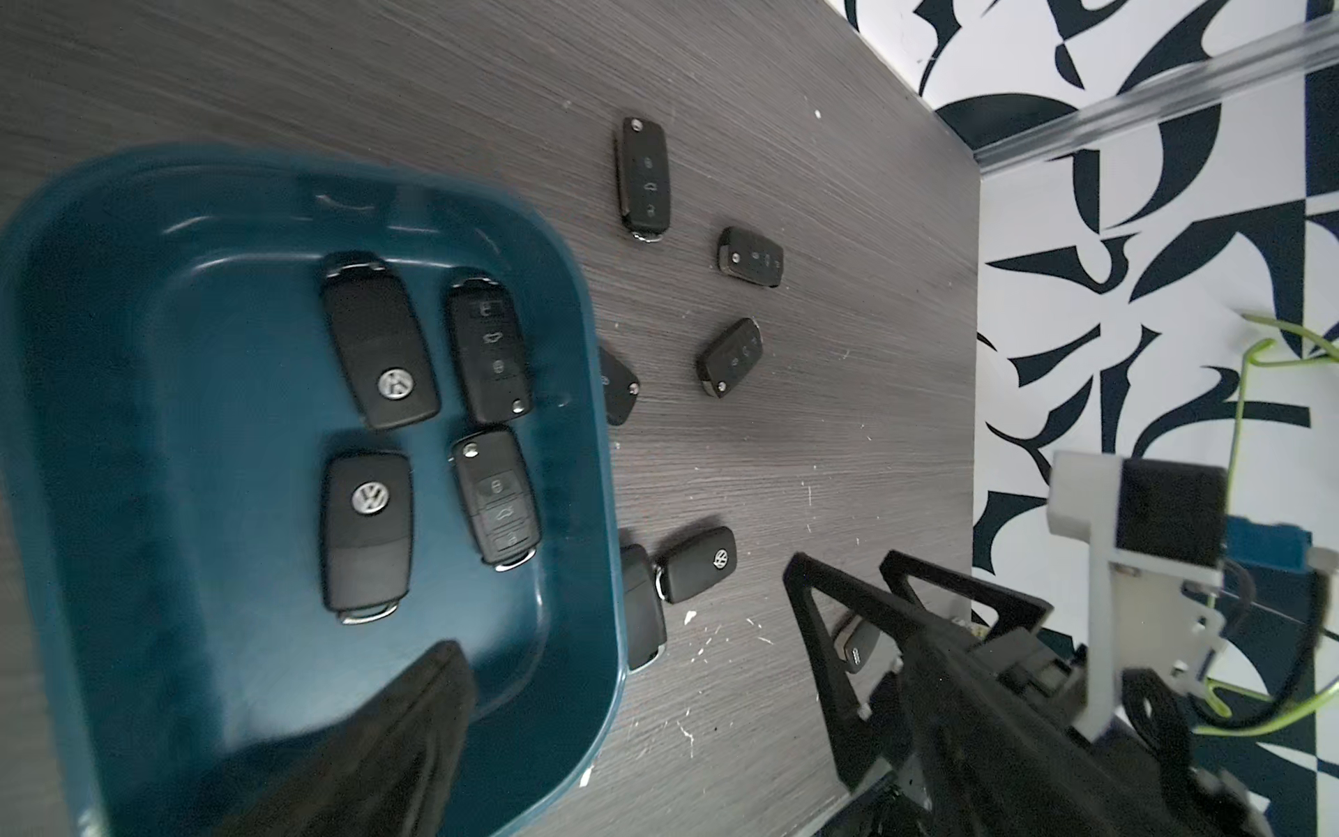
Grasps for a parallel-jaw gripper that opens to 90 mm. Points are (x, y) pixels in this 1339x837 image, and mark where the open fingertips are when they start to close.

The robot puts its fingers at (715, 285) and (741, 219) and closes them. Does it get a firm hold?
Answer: Yes

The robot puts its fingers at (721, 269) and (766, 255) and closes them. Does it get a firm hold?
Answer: No

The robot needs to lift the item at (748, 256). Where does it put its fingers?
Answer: [[745, 224], [745, 299]]

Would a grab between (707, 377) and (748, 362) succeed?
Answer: No

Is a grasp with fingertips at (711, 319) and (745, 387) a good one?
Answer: Yes

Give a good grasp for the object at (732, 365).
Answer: [[710, 322], [741, 389]]

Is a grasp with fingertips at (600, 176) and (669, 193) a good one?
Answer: Yes

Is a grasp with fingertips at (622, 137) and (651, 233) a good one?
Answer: No

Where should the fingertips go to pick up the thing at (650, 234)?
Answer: [[600, 121], [668, 243]]

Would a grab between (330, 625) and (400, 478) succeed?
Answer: No

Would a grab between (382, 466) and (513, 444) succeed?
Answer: No

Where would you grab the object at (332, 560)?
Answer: [[287, 543], [433, 521]]

